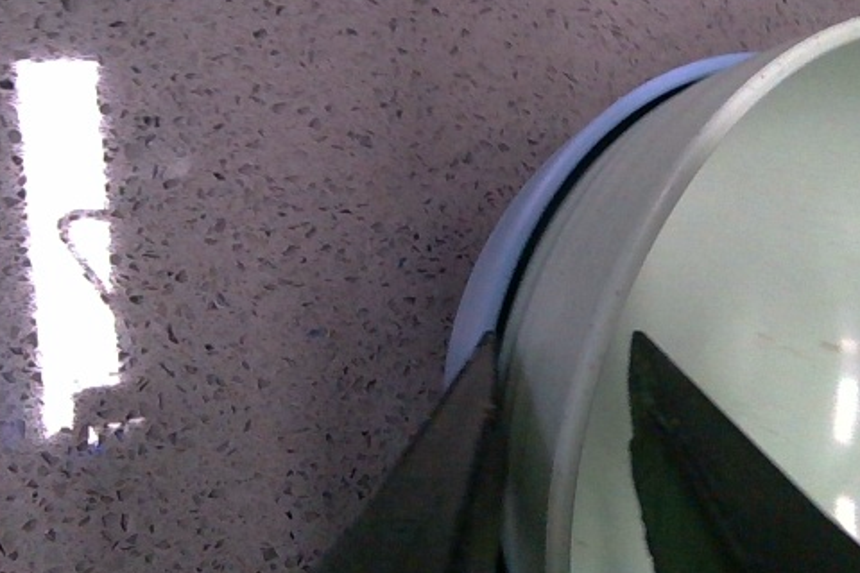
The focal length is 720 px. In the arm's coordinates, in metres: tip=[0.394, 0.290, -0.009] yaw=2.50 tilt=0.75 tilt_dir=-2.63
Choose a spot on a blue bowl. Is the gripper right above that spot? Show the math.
Blue bowl: at (525, 237)
Spot straight below the gripper: (545, 349)
Gap right in the image: about 0.002 m
Gap up in the image: about 0.016 m
Image right, in the arm's axes = (cos(yaw), sin(yaw)) = (cos(2.50), sin(2.50)) = (-0.801, 0.598)
Image up, in the arm's axes = (-sin(yaw), cos(yaw)) = (-0.598, -0.801)
Move = gap right * image right + gap up * image up = 0.002 * (-0.801, 0.598) + 0.016 * (-0.598, -0.801) = (-0.011, -0.012) m
Target = tip + move = (0.394, 0.290) + (-0.011, -0.012) = (0.383, 0.278) m
Length of the move = sqrt((-0.011)^2 + (-0.012)^2) = 0.016 m
Lined up (within 0.02 m)? 0.016 < 0.02, so yes
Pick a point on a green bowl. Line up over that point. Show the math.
Green bowl: at (848, 290)
Spot straight below the gripper: (545, 349)
Gap right in the image: about 0.096 m
Gap up in the image: about 0.009 m
Image right, in the arm's axes = (cos(yaw), sin(yaw)) = (cos(2.50), sin(2.50)) = (-0.801, 0.598)
Image up, in the arm's axes = (-sin(yaw), cos(yaw)) = (-0.598, -0.801)
Move = gap right * image right + gap up * image up = 0.096 * (-0.801, 0.598) + 0.009 * (-0.598, -0.801) = (-0.082, 0.050) m
Target = tip + move = (0.394, 0.290) + (-0.082, 0.050) = (0.312, 0.340) m
Length of the move = sqrt((-0.082)^2 + 0.050^2) = 0.096 m
Lined up to begin with (within 0.02 m)? 0.096 >= 0.02, so no
